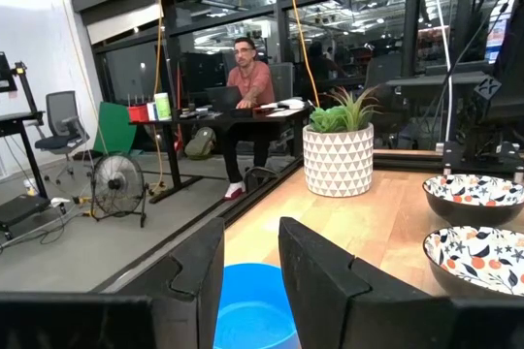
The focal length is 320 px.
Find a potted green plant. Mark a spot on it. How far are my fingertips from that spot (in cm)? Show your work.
Where the fingertips would meet: pixel (254, 233), depth ≈ 11.0 cm
Potted green plant: pixel (337, 135), depth ≈ 56.5 cm
Ahead = object depth - fingertip depth = 56.5 - 11.0 = 45.5 cm
Right of the fingertips ≈ 19.2 cm
Down from the fingertips ≈ -9.7 cm
Distance = sqrt(ahead^2 + right^2 + down^2) = sqrt(45.5^2 + 19.2^2 + (-9.7)^2) = 50.3 cm
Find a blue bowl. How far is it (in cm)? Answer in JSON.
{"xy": [255, 326], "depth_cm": 32.8}
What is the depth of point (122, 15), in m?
4.092
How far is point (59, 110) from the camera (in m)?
3.460
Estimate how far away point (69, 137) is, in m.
3.462
